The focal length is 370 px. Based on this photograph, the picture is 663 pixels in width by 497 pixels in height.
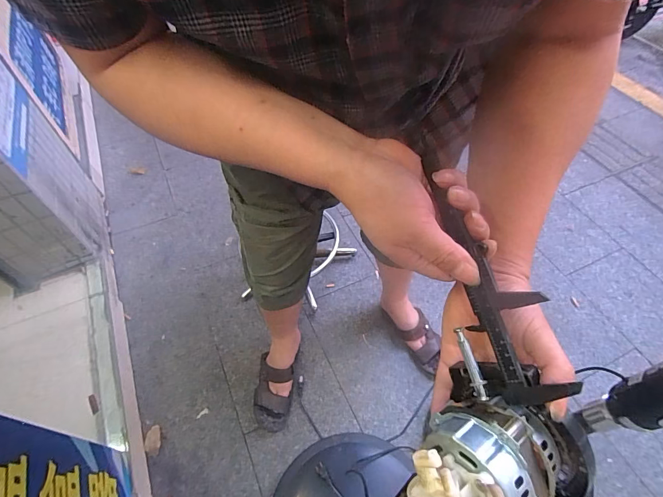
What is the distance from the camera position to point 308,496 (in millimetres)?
967

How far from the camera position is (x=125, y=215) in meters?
1.674

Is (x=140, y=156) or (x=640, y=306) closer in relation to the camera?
(x=640, y=306)

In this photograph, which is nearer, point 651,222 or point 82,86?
point 651,222

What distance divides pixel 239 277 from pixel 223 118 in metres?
1.160

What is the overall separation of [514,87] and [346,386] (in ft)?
3.347

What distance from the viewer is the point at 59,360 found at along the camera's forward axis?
3.773 ft

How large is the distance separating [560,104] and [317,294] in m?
1.110

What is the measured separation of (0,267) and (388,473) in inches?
53.46

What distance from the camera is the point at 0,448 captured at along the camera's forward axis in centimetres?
54.4

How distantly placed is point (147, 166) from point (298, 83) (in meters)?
1.803

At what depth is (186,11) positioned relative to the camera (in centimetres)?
25.0

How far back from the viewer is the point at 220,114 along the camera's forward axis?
1.008 ft

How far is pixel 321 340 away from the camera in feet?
4.104

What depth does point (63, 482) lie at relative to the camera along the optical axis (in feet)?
2.123

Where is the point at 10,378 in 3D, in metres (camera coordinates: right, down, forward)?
(-0.982, 0.399, 1.131)

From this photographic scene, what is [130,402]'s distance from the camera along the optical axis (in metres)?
1.109

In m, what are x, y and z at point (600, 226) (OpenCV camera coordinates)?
(1.107, -0.090, 1.525)

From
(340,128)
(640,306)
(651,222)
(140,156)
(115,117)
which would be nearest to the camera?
(340,128)

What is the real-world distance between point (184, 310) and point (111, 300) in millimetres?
254

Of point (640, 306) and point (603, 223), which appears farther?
point (603, 223)

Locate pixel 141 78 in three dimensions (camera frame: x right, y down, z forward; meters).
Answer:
(-0.161, -0.143, 0.312)

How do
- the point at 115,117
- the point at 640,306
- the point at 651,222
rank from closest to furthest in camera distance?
the point at 640,306 → the point at 651,222 → the point at 115,117
